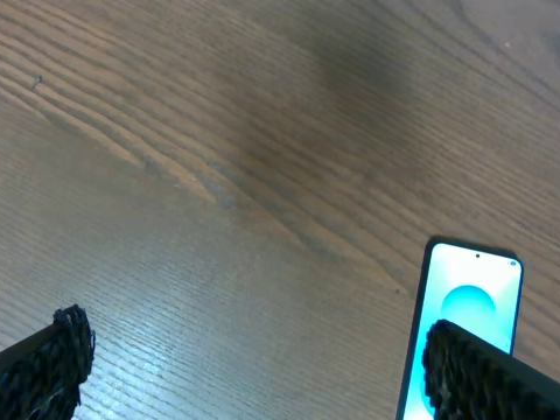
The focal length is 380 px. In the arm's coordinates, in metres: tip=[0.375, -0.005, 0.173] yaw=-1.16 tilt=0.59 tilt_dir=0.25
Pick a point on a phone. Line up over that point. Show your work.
Phone: at (471, 273)
Where the gripper would land: (229, 288)
Gap right in the picture: about 0.182 m
Gap up in the picture: about 0.012 m
Picture right, in the arm's axes = (cos(yaw), sin(yaw)) = (cos(-1.16), sin(-1.16)) = (0.399, -0.917)
Picture up, in the arm's axes = (-sin(yaw), cos(yaw)) = (0.917, 0.399)
Move = gap right * picture right + gap up * picture up = 0.182 * (0.399, -0.917) + 0.012 * (0.917, 0.399) = (0.084, -0.162) m
New position = tip + move = (0.375, -0.005) + (0.084, -0.162) = (0.459, -0.167) m
Distance to move = sqrt(0.084^2 + (-0.162)^2) = 0.182 m
Already lined up (within 0.02 m)? 0.182 >= 0.02, so no
